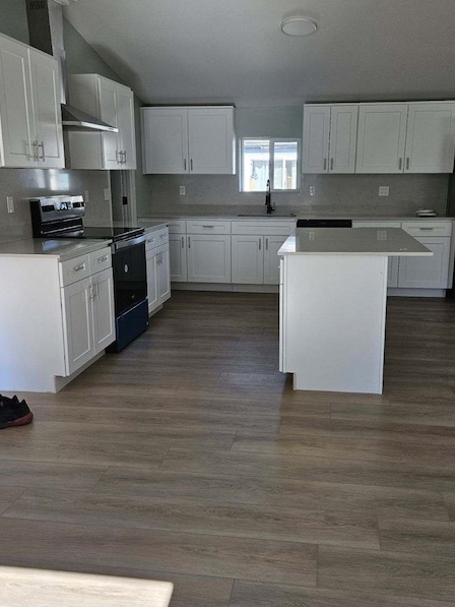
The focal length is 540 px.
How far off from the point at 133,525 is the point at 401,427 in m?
1.51

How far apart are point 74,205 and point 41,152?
959 mm

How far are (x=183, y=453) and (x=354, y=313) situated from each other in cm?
136

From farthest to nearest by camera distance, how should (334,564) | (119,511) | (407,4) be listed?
(407,4), (119,511), (334,564)

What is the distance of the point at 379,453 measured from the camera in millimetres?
2550

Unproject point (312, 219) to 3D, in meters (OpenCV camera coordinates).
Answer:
(0.96, -0.95, 5.97)

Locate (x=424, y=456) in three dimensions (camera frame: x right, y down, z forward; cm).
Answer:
(94, 73, 252)

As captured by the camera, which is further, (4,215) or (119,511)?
(4,215)

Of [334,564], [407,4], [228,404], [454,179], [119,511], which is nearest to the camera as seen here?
[334,564]

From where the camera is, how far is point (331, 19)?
4.46 m

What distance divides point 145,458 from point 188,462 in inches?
8.2

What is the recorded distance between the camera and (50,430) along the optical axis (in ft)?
9.42

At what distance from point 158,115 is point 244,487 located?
4.97 meters

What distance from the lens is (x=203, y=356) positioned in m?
4.03

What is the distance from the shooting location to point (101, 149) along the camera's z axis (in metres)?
4.55

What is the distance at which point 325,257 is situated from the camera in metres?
3.20

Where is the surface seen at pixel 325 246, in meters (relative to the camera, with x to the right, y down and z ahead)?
(0.63, -0.36, 3.39)

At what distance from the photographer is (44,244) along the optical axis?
3632 mm

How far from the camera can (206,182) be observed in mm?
6577

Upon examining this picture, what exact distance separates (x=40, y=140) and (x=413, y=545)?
10.4ft

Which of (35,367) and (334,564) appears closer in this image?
(334,564)

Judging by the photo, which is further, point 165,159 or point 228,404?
point 165,159

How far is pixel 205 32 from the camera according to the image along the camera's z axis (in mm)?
4754
